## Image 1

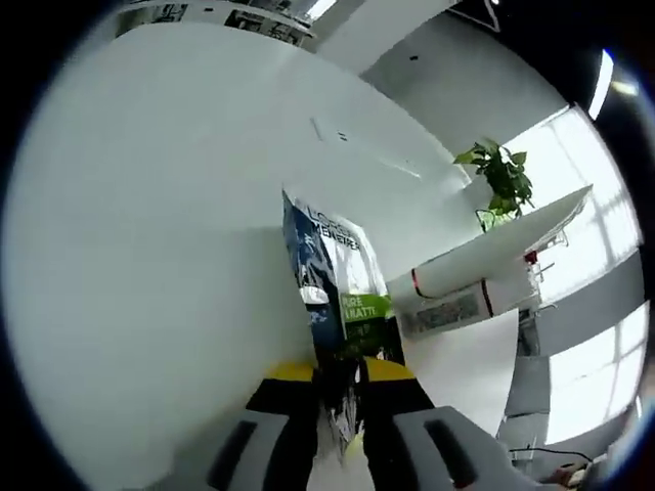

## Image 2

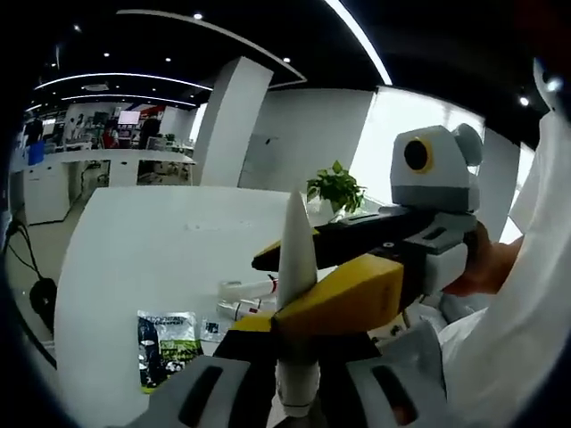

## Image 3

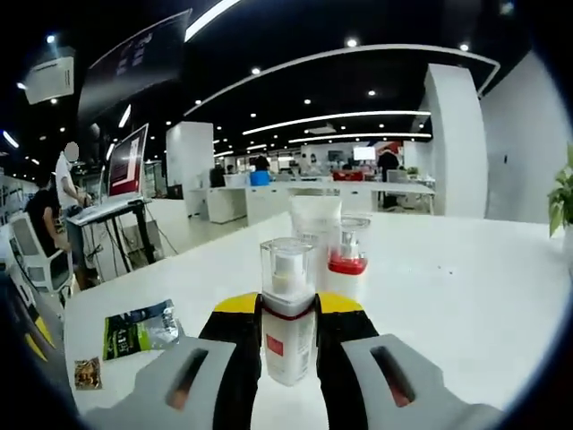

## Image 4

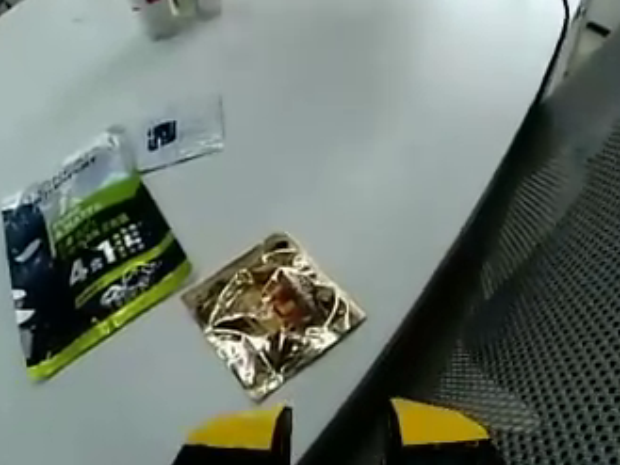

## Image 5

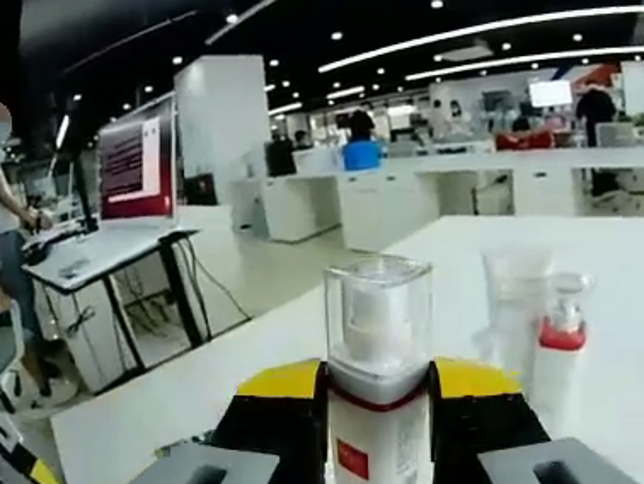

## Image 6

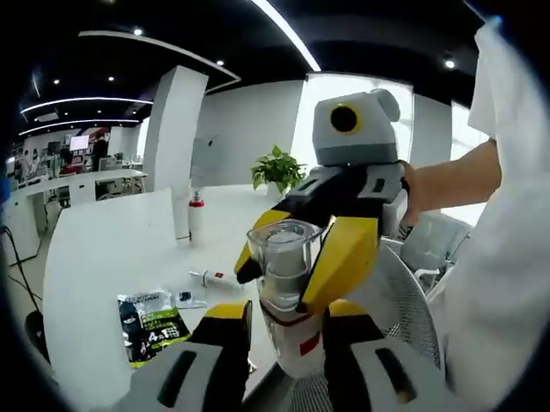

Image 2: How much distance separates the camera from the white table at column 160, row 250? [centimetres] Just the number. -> 41.7
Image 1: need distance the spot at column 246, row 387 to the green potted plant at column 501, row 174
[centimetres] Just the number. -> 101.7
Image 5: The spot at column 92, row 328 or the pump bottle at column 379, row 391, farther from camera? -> spot at column 92, row 328
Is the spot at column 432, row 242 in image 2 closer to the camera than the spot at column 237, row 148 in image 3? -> Yes.
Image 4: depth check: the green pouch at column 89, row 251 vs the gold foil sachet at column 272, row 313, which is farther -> green pouch
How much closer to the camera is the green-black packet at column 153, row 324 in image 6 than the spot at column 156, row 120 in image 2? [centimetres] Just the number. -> 249.5
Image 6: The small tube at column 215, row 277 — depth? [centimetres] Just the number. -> 32.5
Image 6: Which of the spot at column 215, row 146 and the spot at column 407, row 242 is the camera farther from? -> spot at column 215, row 146
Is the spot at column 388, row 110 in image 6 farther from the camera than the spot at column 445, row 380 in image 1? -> No.
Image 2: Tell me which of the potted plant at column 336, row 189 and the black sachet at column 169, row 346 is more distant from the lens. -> potted plant
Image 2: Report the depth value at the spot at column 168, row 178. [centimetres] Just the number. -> 338.8
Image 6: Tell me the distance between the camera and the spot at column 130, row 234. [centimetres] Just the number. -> 42.8
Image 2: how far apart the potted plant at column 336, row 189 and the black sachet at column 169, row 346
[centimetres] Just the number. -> 111.1
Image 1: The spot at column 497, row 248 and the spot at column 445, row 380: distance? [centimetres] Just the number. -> 16.4
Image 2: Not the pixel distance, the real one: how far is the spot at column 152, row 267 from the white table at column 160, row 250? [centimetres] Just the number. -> 7.9
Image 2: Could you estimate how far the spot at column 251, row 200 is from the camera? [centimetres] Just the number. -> 114.0
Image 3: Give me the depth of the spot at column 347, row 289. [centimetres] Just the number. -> 16.9
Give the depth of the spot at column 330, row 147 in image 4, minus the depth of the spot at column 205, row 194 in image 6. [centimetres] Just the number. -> -90.1
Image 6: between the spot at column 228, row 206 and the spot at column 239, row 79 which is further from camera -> spot at column 239, row 79
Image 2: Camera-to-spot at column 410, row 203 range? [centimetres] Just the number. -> 13.2
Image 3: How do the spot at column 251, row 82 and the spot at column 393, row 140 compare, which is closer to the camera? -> spot at column 251, row 82
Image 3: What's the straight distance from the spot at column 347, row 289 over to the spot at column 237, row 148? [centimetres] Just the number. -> 560.0
